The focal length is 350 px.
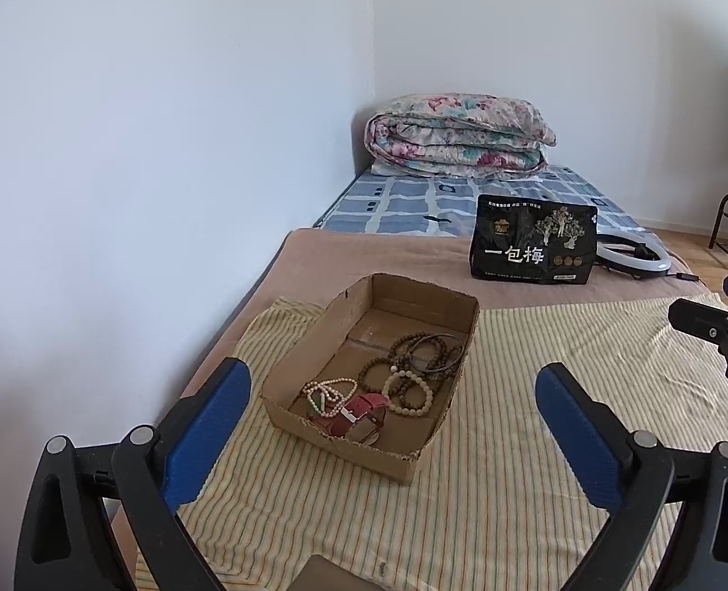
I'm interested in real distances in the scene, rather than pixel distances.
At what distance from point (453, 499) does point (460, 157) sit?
3.938 feet

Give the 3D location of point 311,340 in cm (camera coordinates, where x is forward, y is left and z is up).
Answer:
(40.9, 6.2, -5.4)

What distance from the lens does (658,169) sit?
54.76 inches

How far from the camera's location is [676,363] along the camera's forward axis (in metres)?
0.360

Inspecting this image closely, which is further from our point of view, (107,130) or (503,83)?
(503,83)

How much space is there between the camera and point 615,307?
0.492 meters

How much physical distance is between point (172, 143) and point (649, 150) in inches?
86.24

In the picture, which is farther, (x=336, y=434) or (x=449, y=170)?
(x=449, y=170)

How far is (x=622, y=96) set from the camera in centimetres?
124.9

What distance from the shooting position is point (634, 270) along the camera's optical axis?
1.824 feet

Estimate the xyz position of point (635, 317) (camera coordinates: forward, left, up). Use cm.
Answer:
(46.3, -45.7, -4.9)

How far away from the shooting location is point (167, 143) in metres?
0.355

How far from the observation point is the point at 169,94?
33.1 centimetres

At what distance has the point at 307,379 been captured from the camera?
0.405 m

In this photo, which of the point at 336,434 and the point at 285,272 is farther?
the point at 285,272

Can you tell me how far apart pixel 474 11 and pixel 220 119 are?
153.2cm

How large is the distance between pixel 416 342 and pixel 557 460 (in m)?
0.235

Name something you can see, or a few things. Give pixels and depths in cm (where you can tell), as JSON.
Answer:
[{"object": "open cardboard box", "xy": [298, 353], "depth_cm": 38.7}, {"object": "white ring light", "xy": [634, 259]}, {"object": "folded floral quilt", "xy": [456, 136], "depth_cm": 117.7}, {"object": "black snack bag", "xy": [532, 243], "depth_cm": 56.2}, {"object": "yellow striped cloth", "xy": [530, 444], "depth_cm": 32.0}, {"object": "pale bead necklace", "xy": [328, 390]}]
